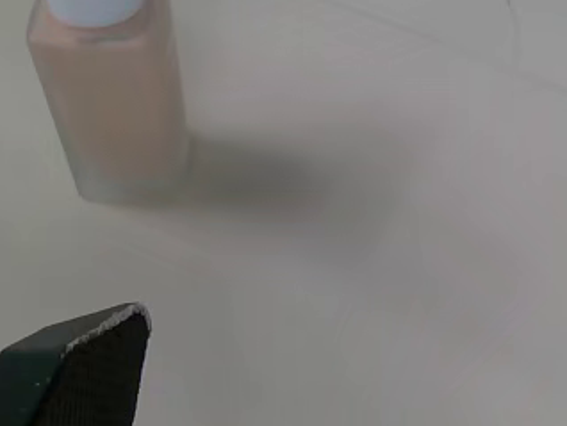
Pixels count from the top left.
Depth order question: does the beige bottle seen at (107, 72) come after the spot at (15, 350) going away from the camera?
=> yes
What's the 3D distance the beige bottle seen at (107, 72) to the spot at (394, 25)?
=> ~129 mm
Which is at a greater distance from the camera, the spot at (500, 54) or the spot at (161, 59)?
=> the spot at (500, 54)
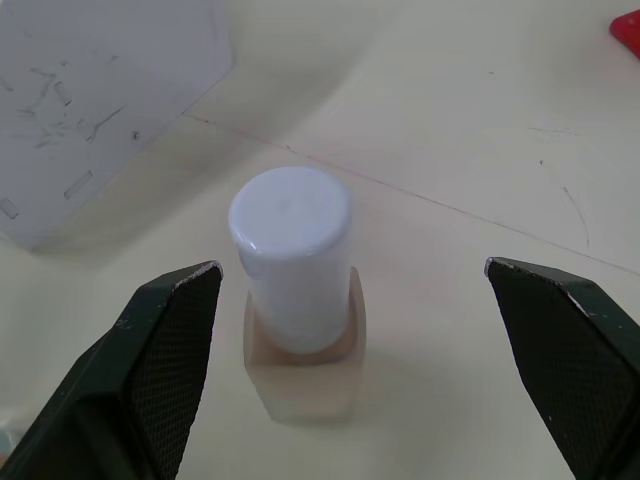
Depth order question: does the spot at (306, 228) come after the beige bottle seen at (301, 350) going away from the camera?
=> no
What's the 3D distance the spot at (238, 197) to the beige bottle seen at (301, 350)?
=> ~44 mm
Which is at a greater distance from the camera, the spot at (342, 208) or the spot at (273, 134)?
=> the spot at (273, 134)
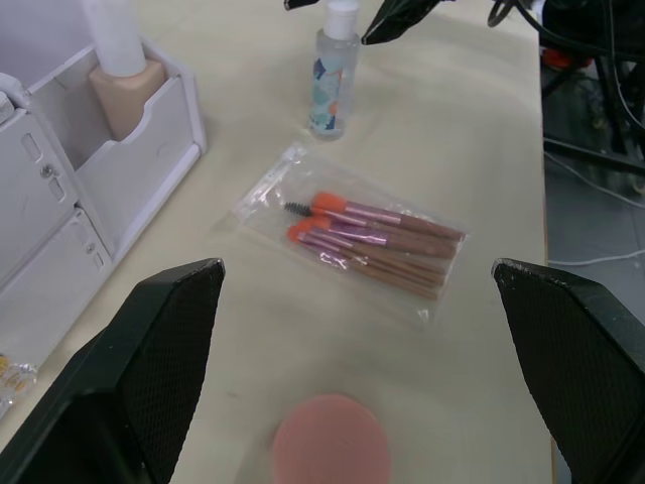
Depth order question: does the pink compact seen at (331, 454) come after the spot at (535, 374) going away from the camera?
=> yes
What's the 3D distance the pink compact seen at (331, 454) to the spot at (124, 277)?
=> ~157 mm
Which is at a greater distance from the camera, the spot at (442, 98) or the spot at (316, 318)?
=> the spot at (442, 98)
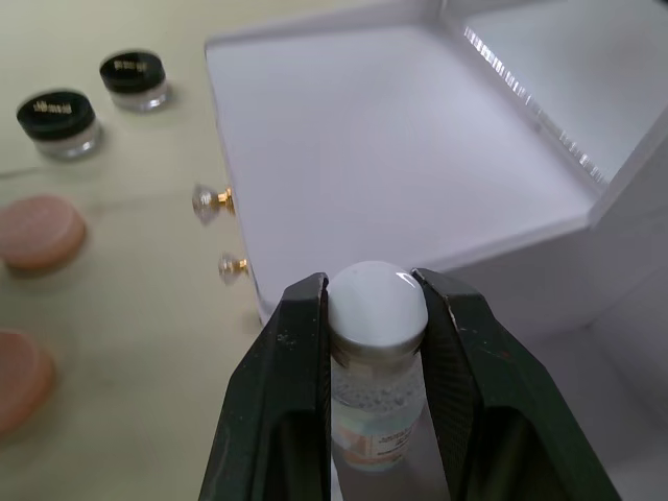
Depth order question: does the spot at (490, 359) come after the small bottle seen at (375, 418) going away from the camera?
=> no
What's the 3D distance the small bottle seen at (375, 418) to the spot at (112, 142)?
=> ~323 mm
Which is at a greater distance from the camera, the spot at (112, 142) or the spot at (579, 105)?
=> the spot at (112, 142)
